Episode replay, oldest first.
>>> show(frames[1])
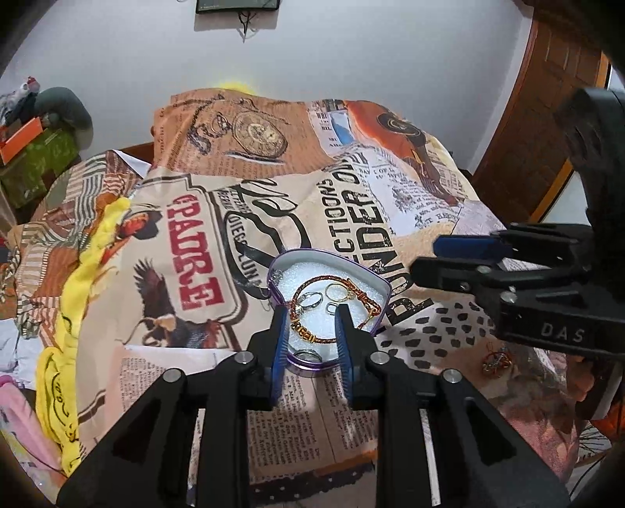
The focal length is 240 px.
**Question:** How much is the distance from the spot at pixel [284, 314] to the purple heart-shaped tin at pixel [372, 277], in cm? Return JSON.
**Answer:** {"estimate_cm": 10.7}

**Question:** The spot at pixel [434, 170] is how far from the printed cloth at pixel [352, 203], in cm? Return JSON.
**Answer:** {"estimate_cm": 40.0}

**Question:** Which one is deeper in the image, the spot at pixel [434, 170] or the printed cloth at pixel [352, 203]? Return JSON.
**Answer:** {"estimate": "spot at pixel [434, 170]"}

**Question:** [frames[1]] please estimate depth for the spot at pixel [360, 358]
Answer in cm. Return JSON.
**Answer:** {"estimate_cm": 8.1}

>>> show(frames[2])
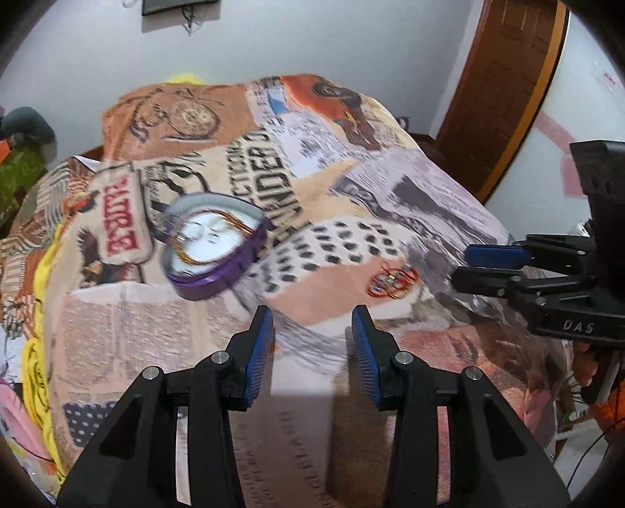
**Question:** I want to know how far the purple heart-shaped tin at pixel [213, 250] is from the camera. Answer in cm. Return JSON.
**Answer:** {"estimate_cm": 19.1}

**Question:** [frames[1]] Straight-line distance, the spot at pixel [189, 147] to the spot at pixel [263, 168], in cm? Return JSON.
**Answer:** {"estimate_cm": 14.9}

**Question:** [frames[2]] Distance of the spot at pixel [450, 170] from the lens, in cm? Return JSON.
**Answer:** {"estimate_cm": 176.1}

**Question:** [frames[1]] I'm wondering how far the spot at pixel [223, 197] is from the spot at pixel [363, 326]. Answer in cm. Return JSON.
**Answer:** {"estimate_cm": 21.5}

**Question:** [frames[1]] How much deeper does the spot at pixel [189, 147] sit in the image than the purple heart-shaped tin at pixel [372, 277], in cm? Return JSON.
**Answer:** {"estimate_cm": 17.1}

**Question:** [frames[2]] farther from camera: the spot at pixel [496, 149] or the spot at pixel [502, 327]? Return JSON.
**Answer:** {"estimate": "spot at pixel [496, 149]"}

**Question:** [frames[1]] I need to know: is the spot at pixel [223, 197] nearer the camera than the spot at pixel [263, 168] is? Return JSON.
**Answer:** {"estimate": true}

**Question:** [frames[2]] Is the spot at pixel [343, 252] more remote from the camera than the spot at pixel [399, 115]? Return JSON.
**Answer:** {"estimate": false}

